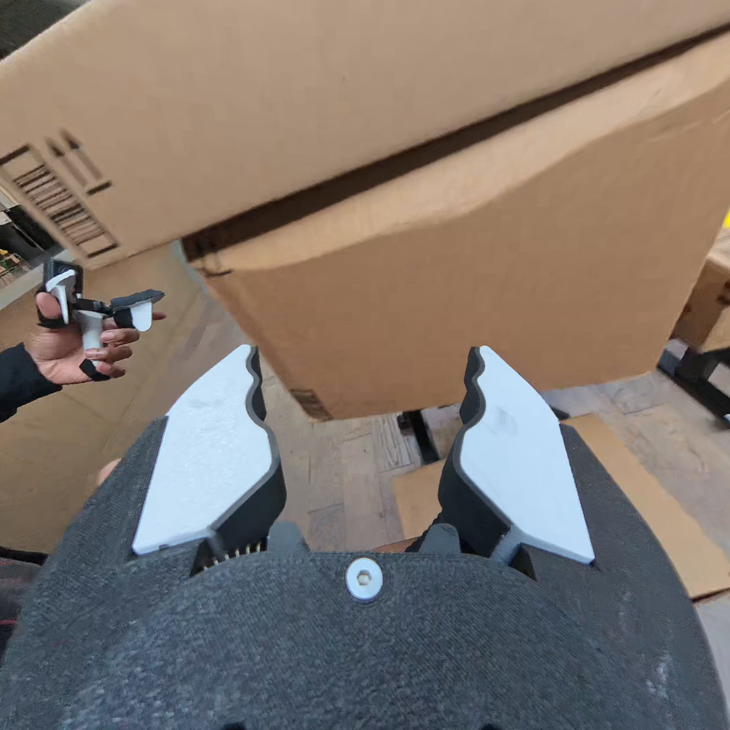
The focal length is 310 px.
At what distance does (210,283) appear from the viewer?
31.1 cm

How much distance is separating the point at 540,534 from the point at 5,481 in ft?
7.751

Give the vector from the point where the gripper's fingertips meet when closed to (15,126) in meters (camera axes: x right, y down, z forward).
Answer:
(-0.239, -0.154, 0.066)

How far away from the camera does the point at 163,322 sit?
9.435 ft

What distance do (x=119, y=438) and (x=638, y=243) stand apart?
2.749 metres

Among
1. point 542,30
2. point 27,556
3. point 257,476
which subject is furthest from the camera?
point 27,556

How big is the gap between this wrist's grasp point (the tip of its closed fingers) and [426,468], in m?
0.625

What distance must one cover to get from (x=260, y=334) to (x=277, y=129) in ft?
0.656

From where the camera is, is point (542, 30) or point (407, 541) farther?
point (407, 541)

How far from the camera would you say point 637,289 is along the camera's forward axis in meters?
0.295

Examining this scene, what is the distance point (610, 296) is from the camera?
300 mm

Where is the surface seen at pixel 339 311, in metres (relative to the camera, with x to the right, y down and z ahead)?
(-0.027, -0.056, 0.321)

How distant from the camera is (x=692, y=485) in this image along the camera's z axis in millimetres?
971

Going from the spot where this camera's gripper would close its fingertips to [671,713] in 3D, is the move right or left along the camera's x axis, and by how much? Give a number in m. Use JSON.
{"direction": "right", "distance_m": 0.041}

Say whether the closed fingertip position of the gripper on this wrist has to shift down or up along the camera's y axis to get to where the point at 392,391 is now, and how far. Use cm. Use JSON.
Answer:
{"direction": "down", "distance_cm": 4.5}

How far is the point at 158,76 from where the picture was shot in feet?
0.630

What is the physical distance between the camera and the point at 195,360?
262.0cm

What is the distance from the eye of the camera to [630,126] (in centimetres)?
20.6

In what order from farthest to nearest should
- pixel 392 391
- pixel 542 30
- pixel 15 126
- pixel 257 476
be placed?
pixel 392 391 > pixel 15 126 > pixel 542 30 > pixel 257 476

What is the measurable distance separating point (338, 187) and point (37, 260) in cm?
313.5

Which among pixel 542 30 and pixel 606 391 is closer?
pixel 542 30

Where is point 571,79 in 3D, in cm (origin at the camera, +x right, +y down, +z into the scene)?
(12.9, -17.8, 19.1)

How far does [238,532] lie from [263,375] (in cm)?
218.7

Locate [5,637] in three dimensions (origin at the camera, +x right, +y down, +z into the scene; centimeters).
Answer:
(-31.8, 24.1, 27.1)

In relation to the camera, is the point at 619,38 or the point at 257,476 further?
the point at 619,38

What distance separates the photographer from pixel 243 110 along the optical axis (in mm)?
204

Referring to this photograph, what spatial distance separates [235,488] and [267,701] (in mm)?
36
